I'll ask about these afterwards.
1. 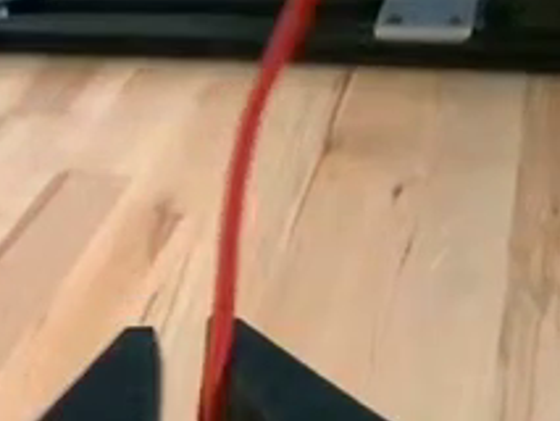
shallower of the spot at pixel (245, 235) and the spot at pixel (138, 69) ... the spot at pixel (245, 235)
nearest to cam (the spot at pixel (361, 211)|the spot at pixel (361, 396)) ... the spot at pixel (361, 396)
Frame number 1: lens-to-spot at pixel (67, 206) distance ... 409 mm
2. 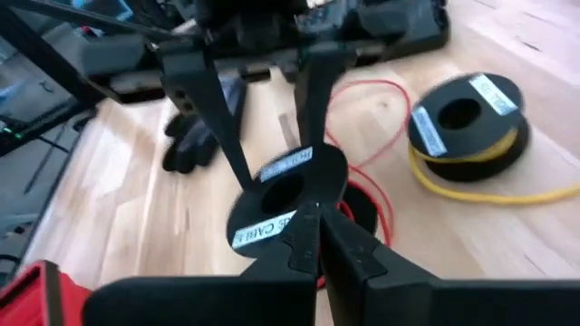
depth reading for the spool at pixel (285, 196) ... 151 mm
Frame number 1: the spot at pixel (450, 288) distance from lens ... 351 mm
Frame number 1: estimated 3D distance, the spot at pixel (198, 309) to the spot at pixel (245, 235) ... 50 mm
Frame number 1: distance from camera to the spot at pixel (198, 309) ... 346 mm
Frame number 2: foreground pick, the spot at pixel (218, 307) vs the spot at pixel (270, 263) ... the spot at pixel (218, 307)
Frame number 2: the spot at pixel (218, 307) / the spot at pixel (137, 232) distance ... 316 mm
